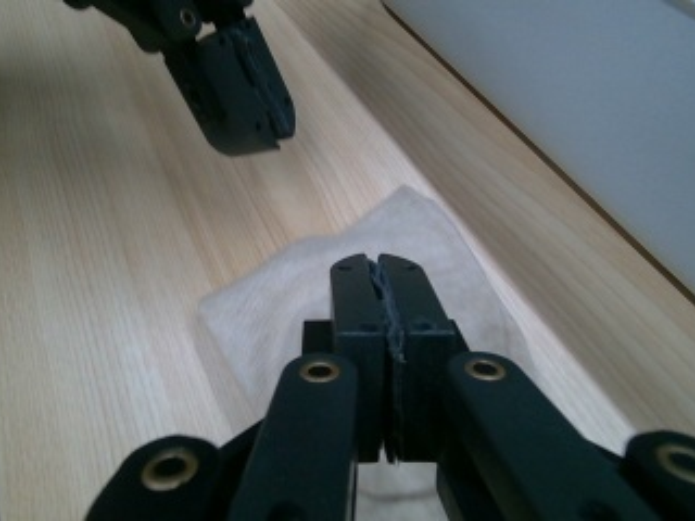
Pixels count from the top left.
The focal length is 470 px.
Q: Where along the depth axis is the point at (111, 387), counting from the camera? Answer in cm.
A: 15.3
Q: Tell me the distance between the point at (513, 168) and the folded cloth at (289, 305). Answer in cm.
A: 10.4
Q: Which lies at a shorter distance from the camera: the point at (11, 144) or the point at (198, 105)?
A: point at (198, 105)
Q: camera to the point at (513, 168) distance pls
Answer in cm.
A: 19.0
